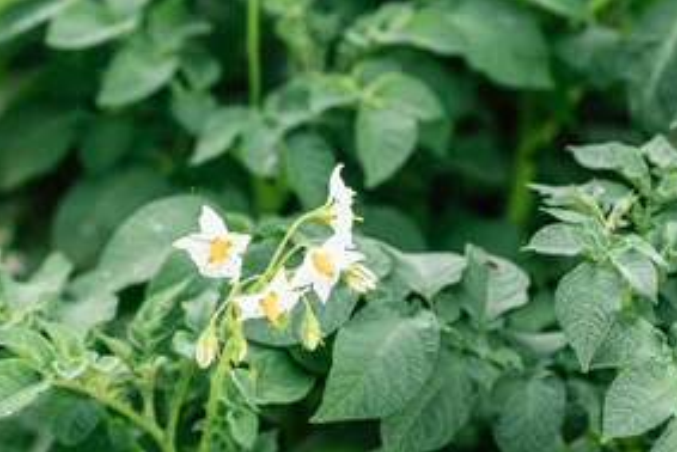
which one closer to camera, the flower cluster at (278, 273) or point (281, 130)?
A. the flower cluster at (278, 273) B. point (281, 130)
A
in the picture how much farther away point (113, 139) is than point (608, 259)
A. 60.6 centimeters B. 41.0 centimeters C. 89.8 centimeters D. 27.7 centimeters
D
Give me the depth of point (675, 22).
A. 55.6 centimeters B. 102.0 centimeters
B
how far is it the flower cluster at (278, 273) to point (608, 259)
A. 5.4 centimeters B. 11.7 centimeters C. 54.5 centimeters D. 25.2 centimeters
B
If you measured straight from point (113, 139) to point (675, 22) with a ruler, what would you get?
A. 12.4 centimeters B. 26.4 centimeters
B
